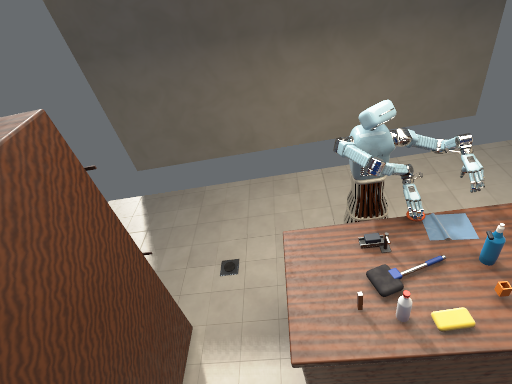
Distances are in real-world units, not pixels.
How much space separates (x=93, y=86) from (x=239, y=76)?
1856 mm

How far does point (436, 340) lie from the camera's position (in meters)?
1.33

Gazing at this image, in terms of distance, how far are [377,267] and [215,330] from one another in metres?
1.48

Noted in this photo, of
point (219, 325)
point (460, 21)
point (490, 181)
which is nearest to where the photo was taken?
point (219, 325)

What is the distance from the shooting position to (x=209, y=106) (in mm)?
3994

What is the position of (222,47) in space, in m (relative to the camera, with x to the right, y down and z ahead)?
(-0.388, -1.671, 3.530)

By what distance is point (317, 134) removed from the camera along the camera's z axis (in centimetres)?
422.3

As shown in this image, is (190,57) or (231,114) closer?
(190,57)

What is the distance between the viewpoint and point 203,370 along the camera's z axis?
2.24m

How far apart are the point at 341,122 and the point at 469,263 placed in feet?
9.34

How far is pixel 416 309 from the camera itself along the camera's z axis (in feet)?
4.75

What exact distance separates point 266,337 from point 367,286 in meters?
1.09

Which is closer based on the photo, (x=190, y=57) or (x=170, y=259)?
(x=170, y=259)

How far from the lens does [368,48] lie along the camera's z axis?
11.499 feet

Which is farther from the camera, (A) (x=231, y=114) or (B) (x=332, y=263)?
(A) (x=231, y=114)

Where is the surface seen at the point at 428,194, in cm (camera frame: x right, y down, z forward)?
(175.7, 2.5, 310.9)

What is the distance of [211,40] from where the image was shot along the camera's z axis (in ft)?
11.43

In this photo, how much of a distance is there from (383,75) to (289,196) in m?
1.87

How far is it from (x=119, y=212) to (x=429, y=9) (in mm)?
4297

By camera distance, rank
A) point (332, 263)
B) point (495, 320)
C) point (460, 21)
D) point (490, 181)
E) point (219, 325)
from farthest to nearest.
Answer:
point (460, 21) → point (490, 181) → point (219, 325) → point (332, 263) → point (495, 320)

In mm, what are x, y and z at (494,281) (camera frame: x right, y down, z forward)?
(1152, 432, 1474)

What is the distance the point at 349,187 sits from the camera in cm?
343.1

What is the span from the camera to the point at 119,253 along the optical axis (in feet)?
5.51
